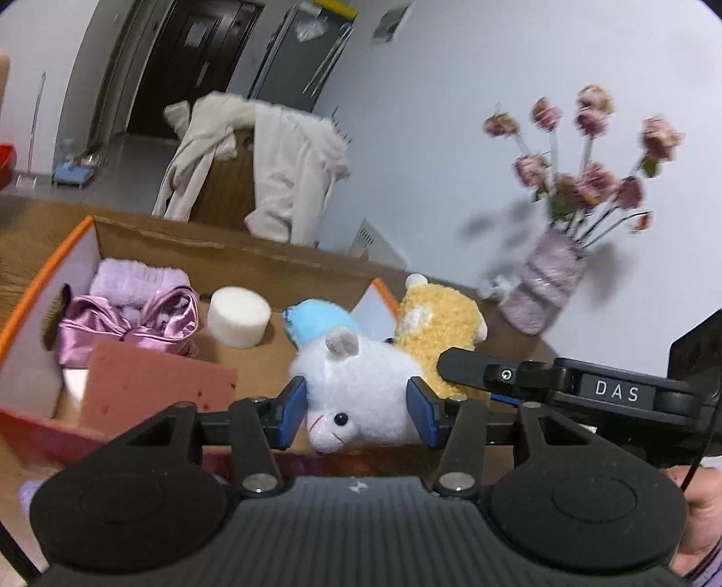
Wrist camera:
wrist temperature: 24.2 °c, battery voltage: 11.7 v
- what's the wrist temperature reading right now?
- the wrist temperature is 24.2 °c.
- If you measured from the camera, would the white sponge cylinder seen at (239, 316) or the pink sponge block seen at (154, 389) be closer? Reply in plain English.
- The pink sponge block is nearer the lens.
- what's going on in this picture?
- a black gripper is holding a white plush animal in front of an open box of soft toys and other bits, with a vase of dried pink flowers off to the right.
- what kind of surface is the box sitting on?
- it's on a brown wooden-looking table in a room.
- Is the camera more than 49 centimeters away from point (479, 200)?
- Yes
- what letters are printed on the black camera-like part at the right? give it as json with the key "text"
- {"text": "DAS"}
